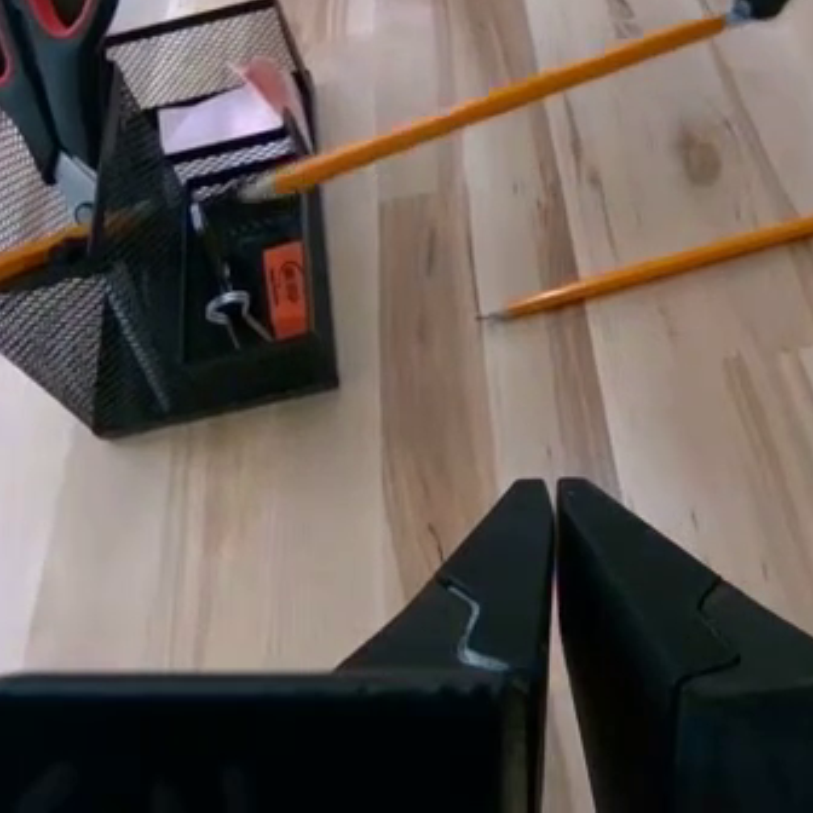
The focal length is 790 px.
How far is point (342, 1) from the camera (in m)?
0.472
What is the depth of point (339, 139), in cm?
40.9
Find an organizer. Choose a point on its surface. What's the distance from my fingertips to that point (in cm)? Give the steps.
Where the fingertips would meet: at (566, 521), depth ≈ 11.0 cm
Organizer: at (97, 327), depth ≈ 28.0 cm
Forward = object depth − fingertip depth = 28.0 − 11.0 = 17.0 cm
Right of the fingertips ≈ -15.2 cm
Down from the fingertips ≈ -3.9 cm
Straight-line distance = √(forward² + right² + down²) = √(17.0² + (-15.2)² + (-3.9)²) = 23.1 cm
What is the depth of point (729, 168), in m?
0.360
